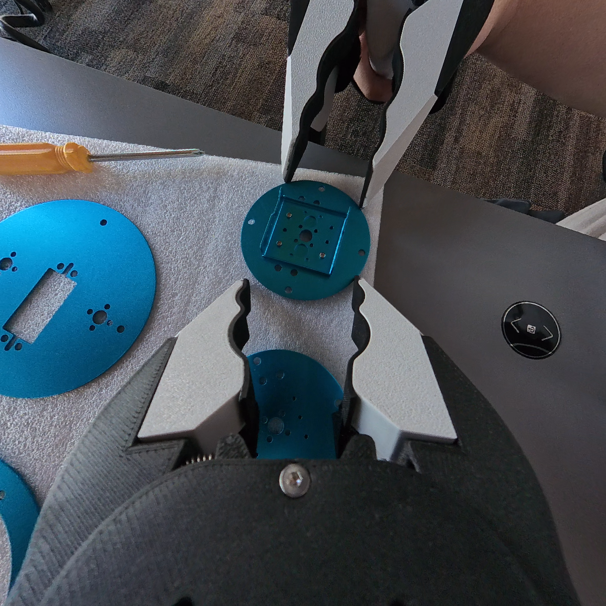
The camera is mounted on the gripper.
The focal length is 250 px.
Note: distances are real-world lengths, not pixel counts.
Between the point at column 395, row 25 and the point at column 309, row 241, the distance is 13.9cm.
From the look of it, the point at column 309, row 241 is 15.7cm from the camera.
The camera's distance to the point at column 121, row 135 is greater than its distance to the point at column 134, row 572 by 14.0cm.
The point at column 56, row 296 is at a depth of 15.1cm.
